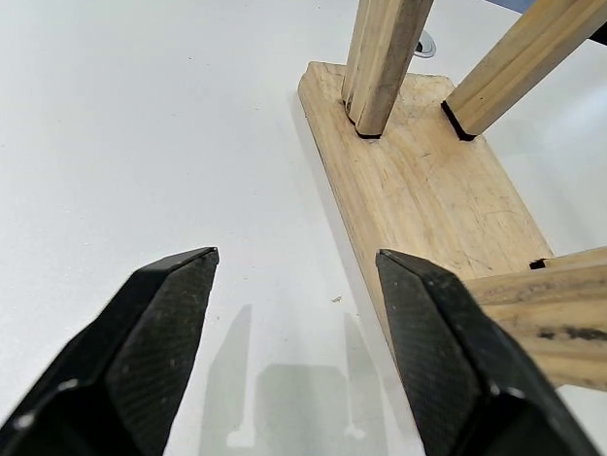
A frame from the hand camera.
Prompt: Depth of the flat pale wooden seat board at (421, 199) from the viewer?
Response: roughly 18.2 cm

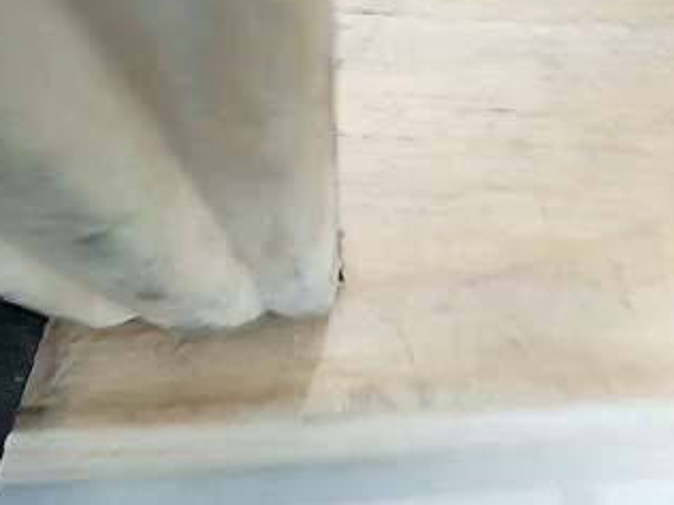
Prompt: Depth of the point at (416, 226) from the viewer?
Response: roughly 10.4 cm

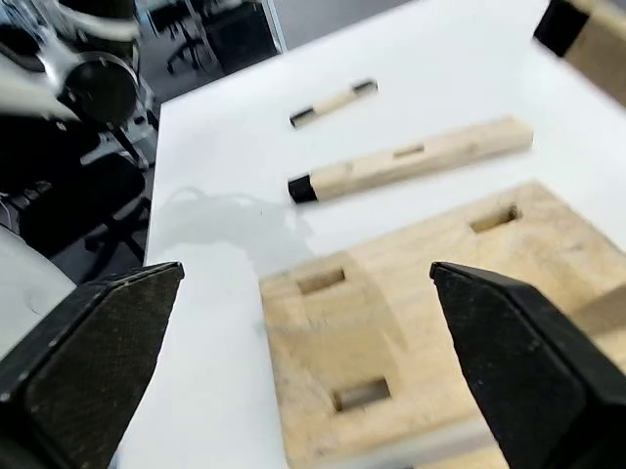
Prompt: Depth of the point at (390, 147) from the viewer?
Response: roughly 32.4 cm

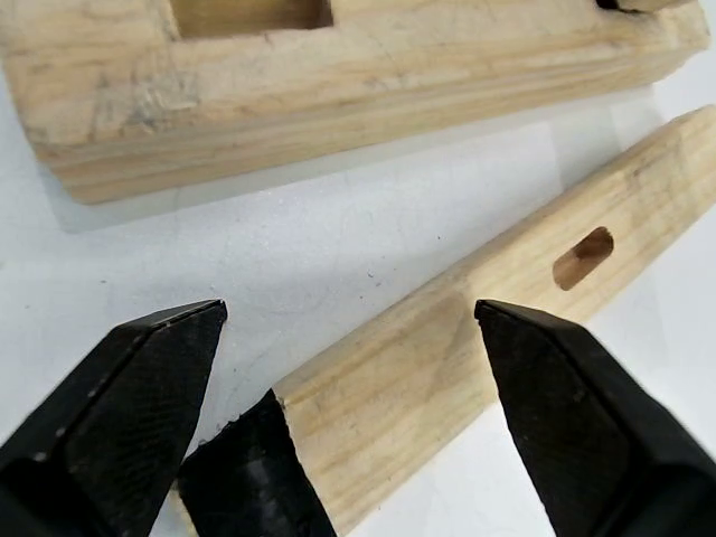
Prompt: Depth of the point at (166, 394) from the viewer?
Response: roughly 7.1 cm

